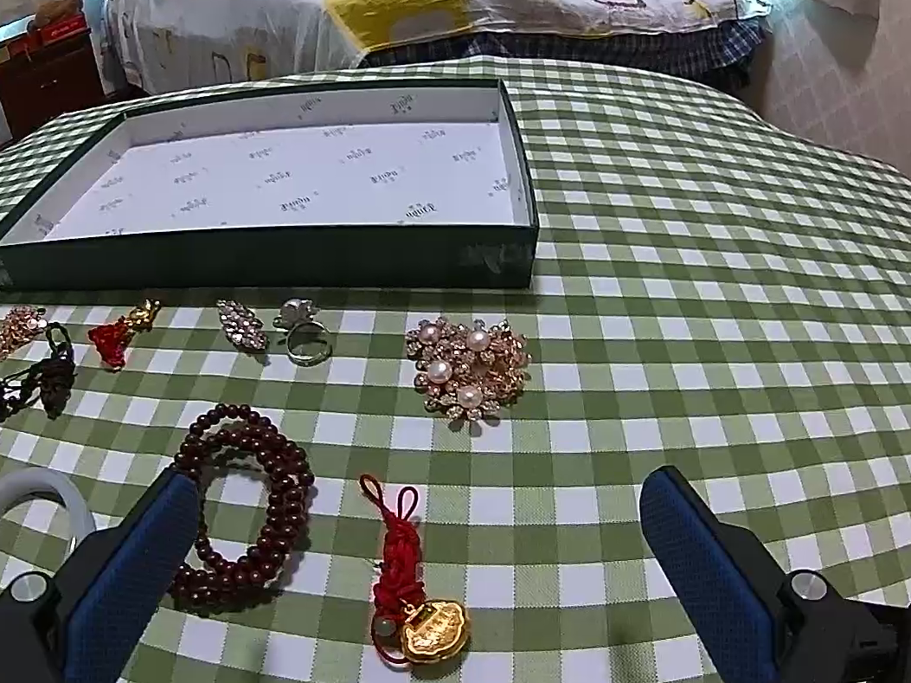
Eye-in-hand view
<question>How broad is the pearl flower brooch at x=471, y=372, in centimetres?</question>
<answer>Roughly 4.3 cm.</answer>
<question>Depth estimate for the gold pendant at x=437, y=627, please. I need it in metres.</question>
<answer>It's about 0.130 m away.</answer>
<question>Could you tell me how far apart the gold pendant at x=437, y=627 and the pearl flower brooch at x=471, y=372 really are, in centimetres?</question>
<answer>~10.0 cm</answer>
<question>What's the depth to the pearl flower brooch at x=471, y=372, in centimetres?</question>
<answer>Approximately 20.5 cm.</answer>
